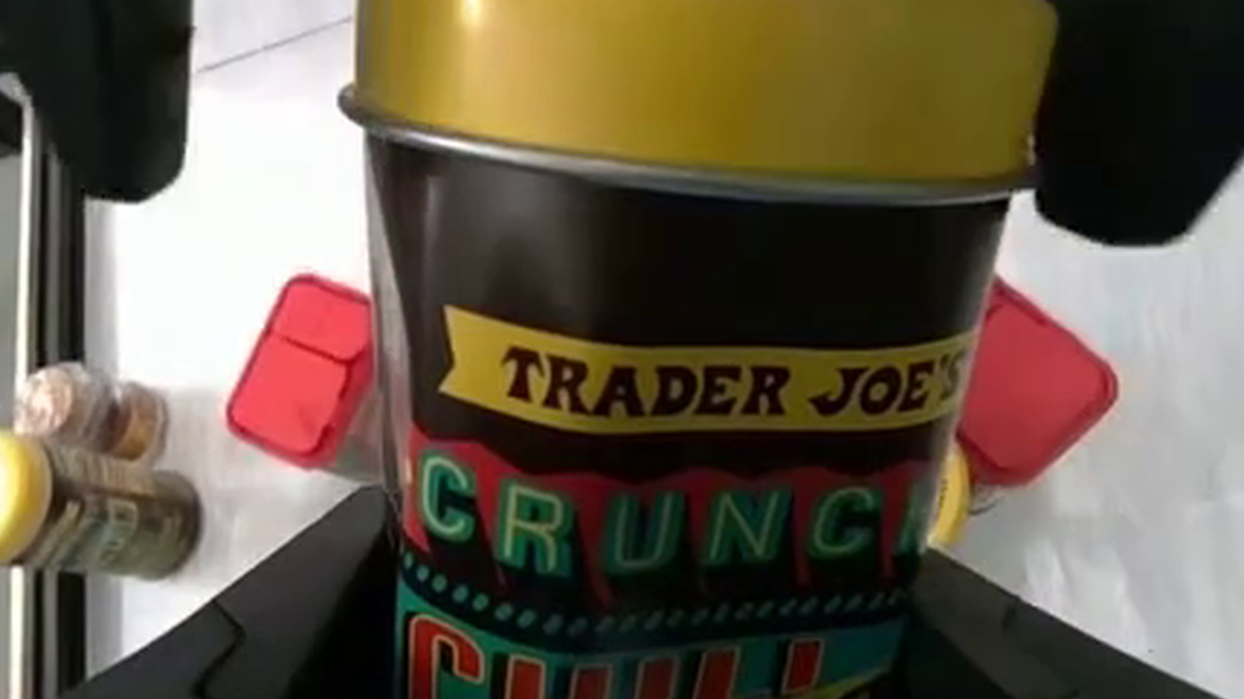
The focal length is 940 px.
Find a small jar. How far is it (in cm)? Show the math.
Position in the image: (30, 503)
Edges: (55, 570), (64, 449)
Apparent size = sqrt((64 - 55)^2 + (570 - 449)^2) = 121 px
Real size ≈ 4.6 cm
Depth = focal length * real size / apparent size = 940 * 4.6 / 121 = 35.7 cm
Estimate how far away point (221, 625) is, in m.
0.070
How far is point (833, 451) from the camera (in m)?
0.064
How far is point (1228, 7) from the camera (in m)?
0.060
